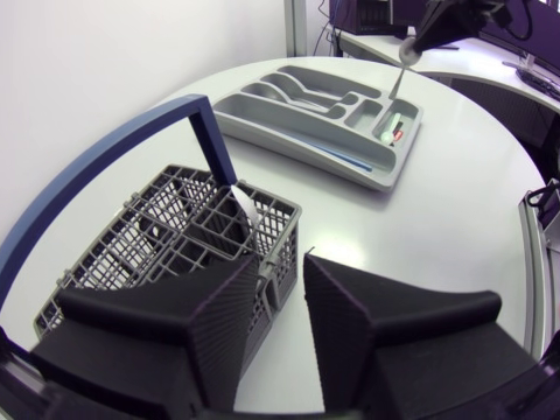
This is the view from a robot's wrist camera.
**Question:** Can you tell how far the spot at pixel (376, 268) is from the camera? (in cm) Number only.
**Answer:** 29.1

**Question:** What's the camera's distance to the basket seen at (163, 228)? (in cm) Number only.
**Answer:** 19.9

**Question:** How far away does the spot at pixel (417, 119) sit from the point where this was shot? (in cm) Number only.
**Answer:** 44.2

**Question:** Depth to the spot at pixel (156, 100), please. (in cm) Number only.
**Answer:** 65.6

**Question:** Distance of the spot at pixel (313, 244) from the lens? (in cm) Number only.
**Answer:** 32.0

**Question:** Which one is less deep in the scene, the spot at pixel (118, 200) or the spot at pixel (338, 93)?
**Answer:** spot at pixel (118, 200)

